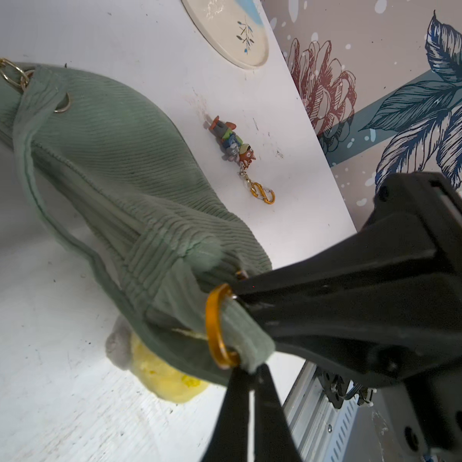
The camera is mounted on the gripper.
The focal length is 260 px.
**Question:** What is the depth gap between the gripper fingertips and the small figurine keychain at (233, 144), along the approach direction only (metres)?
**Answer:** 0.316 m

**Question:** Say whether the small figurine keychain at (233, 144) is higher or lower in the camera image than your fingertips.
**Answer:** higher

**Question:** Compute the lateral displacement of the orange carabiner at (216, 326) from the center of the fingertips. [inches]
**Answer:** 0.5 in to the left

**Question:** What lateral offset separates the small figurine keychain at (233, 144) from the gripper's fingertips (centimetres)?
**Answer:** 2.7 cm to the left

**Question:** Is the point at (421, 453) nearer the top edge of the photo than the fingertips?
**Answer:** no

